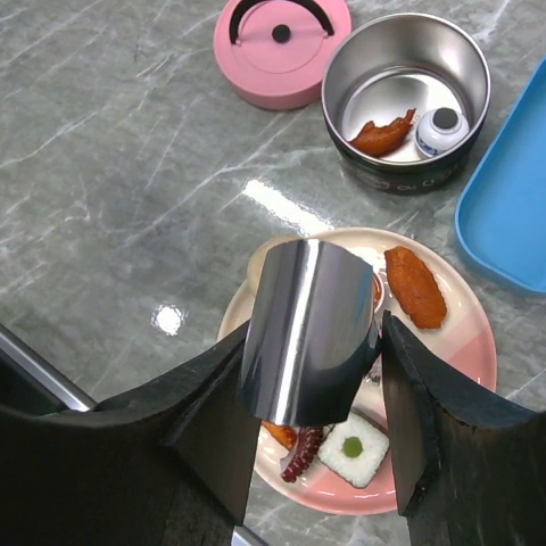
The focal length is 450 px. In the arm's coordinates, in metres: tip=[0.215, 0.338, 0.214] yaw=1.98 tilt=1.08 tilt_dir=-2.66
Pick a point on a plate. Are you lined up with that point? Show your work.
Plate: pixel (462, 341)
Going straight down, the gripper lands at: (324, 325)
Gap right in the picture ≈ 0.065 m
Gap up in the picture ≈ 0.002 m
Picture right, in the arm's axes = (cos(yaw), sin(yaw)) = (cos(1.98), sin(1.98)) = (-0.398, 0.917)
Picture up, in the arm's axes = (-sin(yaw), cos(yaw)) = (-0.917, -0.398)
Move = gap right × picture right + gap up × picture up = 0.065 × (-0.398, 0.917) + 0.002 × (-0.917, -0.398) = (-0.028, 0.059) m
Target = tip + move = (0.215, 0.338) + (-0.028, 0.059) = (0.187, 0.397) m
Distance to move = √((-0.028)² + 0.059²) = 0.065 m
Lined up (within 0.02 m)? 0.065 ≥ 0.02, so no
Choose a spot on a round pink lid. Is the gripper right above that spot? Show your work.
Round pink lid: pixel (275, 46)
Going straight down, the gripper lands at: (324, 325)
Gap right in the picture ≈ -0.079 m
Gap up in the picture ≈ 0.255 m
Picture right, in the arm's axes = (cos(yaw), sin(yaw)) = (cos(1.98), sin(1.98)) = (-0.398, 0.917)
Picture up, in the arm's axes = (-sin(yaw), cos(yaw)) = (-0.917, -0.398)
Move = gap right × picture right + gap up × picture up = -0.079 × (-0.398, 0.917) + 0.255 × (-0.917, -0.398) = (-0.202, -0.174) m
Target = tip + move = (0.215, 0.338) + (-0.202, -0.174) = (0.013, 0.164) m
Distance to move = √((-0.202)² + (-0.174)²) = 0.267 m
Lined up (within 0.02 m)? 0.267 ≥ 0.02, so no
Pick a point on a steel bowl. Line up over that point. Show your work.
Steel bowl: pixel (404, 61)
Going straight down, the gripper lands at: (324, 325)
Gap right in the picture ≈ 0.030 m
Gap up in the picture ≈ 0.226 m
Picture right, in the arm's axes = (cos(yaw), sin(yaw)) = (cos(1.98), sin(1.98)) = (-0.398, 0.917)
Picture up, in the arm's axes = (-sin(yaw), cos(yaw)) = (-0.917, -0.398)
Move = gap right × picture right + gap up × picture up = 0.030 × (-0.398, 0.917) + 0.226 × (-0.917, -0.398) = (-0.219, -0.062) m
Target = tip + move = (0.215, 0.338) + (-0.219, -0.062) = (-0.004, 0.276) m
Distance to move = √((-0.219)² + (-0.062)²) = 0.228 m
Lined up already (within 0.02 m)? 0.228 ≥ 0.02, so no
